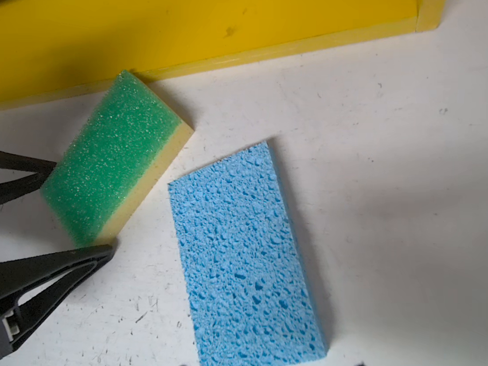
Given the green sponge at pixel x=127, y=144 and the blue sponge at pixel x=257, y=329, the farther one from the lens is the green sponge.
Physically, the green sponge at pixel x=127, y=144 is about 4.6 inches in length.
